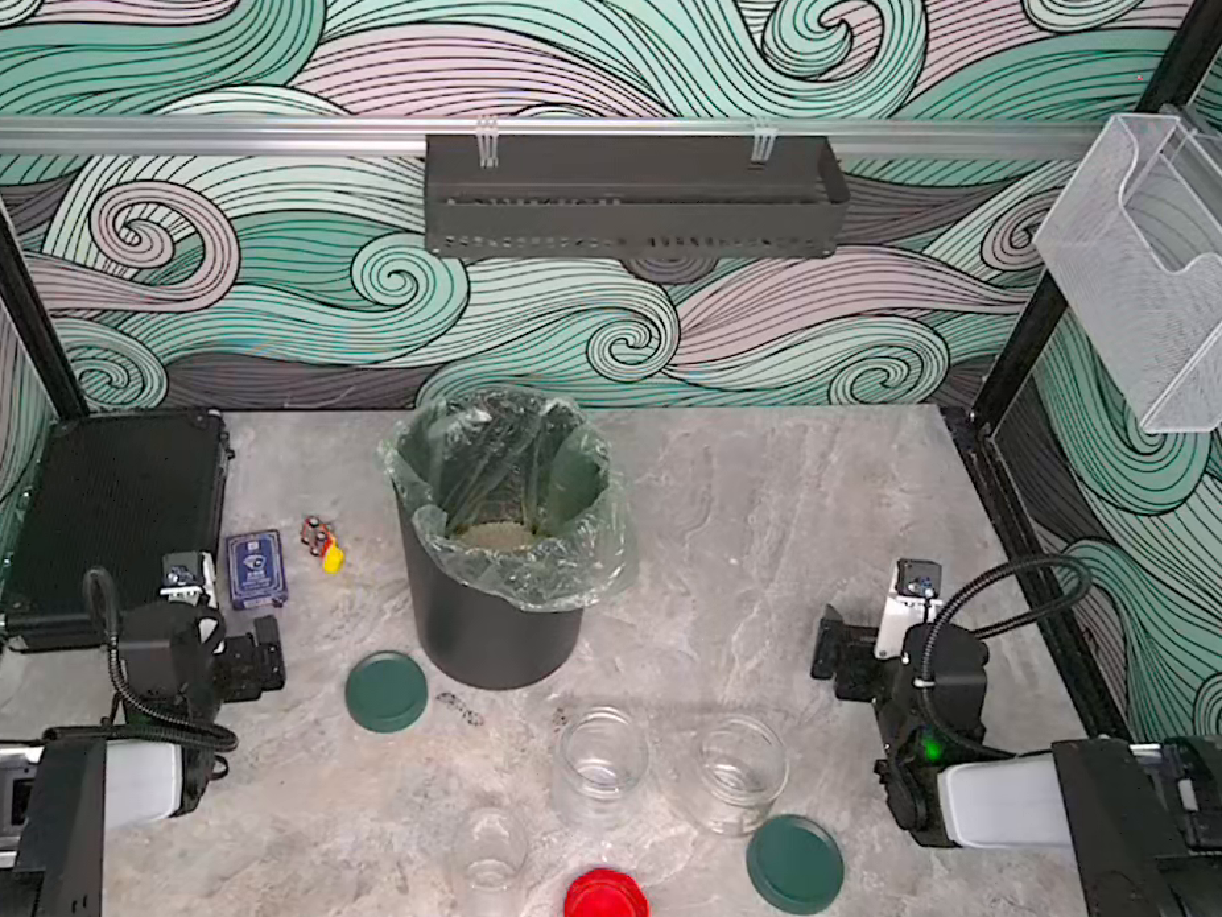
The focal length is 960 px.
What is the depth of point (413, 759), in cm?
93.8
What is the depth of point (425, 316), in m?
1.168
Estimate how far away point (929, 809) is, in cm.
70.5
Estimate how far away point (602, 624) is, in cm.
103.6
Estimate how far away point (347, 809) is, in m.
0.903
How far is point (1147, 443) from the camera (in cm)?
99.1
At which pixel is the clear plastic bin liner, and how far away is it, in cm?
(516, 498), 100.9 cm
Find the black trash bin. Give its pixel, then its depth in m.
(473, 633), 0.960 m
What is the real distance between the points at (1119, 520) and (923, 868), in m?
0.452
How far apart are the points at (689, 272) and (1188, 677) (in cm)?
65.5
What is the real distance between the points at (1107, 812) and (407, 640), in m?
0.666
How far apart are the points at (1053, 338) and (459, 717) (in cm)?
83.4
